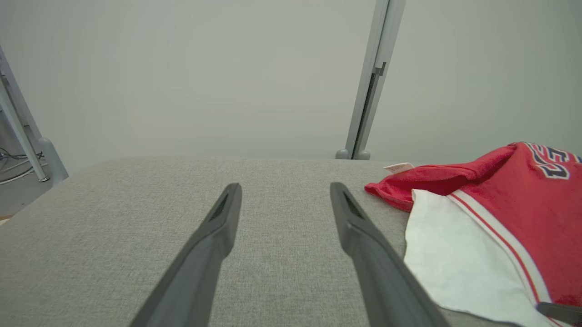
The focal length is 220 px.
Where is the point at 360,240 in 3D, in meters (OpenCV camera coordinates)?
(0.023, 0.023, 0.075)

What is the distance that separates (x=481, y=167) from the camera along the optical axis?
24.9 centimetres

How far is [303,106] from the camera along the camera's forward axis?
0.663 meters

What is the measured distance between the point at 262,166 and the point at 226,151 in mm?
410

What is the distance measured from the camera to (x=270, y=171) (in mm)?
346

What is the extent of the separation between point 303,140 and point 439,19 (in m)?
0.478

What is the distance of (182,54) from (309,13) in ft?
1.135

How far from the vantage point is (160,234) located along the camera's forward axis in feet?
0.726

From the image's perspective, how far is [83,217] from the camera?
24.1 centimetres

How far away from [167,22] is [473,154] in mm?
1019

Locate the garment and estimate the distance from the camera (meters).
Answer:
(500, 214), 0.222 meters

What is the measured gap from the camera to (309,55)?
23.29 inches

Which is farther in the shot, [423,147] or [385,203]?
[423,147]

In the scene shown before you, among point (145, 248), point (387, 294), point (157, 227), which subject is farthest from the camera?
point (157, 227)

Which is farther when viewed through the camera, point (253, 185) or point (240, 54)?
point (240, 54)

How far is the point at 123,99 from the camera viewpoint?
0.628 meters

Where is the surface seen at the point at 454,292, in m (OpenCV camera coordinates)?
(0.137, 0.102, 0.183)

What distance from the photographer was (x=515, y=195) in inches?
8.74
